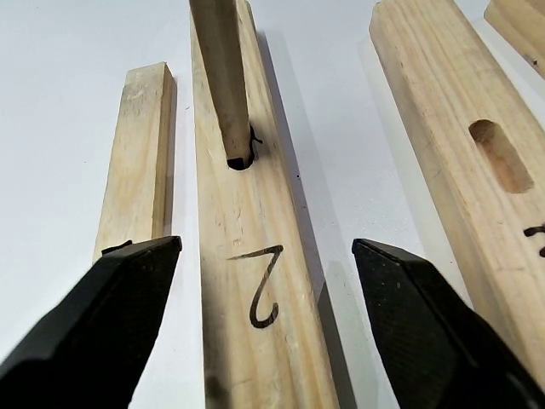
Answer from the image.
the surface at (466, 290) distance from viewpoint:
0.099 meters
the surface at (157, 119) distance from lens:
0.136 meters
dist the surface at (514, 235) to the surface at (123, 177):
0.158 meters
depth diff the surface at (130, 149) - the surface at (533, 160):
0.038 meters
viewer distance to the surface at (524, 350):
0.074 meters
the surface at (514, 235) depth:
0.085 meters
the surface at (123, 177) z-depth:
0.124 meters
